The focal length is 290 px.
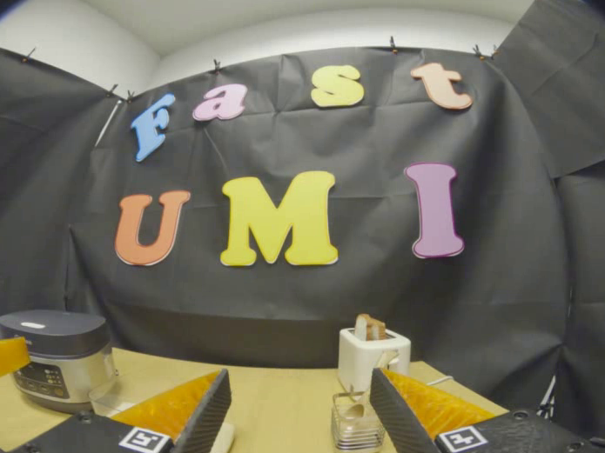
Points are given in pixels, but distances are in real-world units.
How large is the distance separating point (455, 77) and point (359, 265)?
3.115ft

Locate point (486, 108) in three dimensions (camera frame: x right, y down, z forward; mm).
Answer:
(655, -518, 799)

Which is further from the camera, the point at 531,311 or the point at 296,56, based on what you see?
the point at 296,56

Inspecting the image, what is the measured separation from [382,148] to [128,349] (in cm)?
120.2

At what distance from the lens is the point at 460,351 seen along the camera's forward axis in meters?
0.67

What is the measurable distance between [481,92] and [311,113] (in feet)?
2.20

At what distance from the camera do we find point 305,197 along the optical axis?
33.40 inches

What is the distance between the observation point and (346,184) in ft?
2.74

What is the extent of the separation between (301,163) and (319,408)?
772mm

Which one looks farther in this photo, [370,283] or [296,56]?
[296,56]

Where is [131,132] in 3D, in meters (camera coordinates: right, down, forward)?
(-0.796, -0.549, 1.132)

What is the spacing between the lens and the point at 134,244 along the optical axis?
91.8cm

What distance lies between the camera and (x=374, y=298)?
74.1cm

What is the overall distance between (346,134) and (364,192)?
25.3 cm

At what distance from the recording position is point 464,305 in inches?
27.54

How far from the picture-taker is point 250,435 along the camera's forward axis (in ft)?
1.14

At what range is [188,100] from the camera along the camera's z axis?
1131 millimetres

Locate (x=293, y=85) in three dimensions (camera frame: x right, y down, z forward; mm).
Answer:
(-28, -637, 1007)

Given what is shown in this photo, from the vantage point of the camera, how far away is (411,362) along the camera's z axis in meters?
0.72

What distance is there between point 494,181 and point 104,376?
1159 mm

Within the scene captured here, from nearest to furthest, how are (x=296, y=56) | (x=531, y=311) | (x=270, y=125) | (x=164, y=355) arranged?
1. (x=531, y=311)
2. (x=164, y=355)
3. (x=270, y=125)
4. (x=296, y=56)

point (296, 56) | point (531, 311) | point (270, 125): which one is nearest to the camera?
point (531, 311)
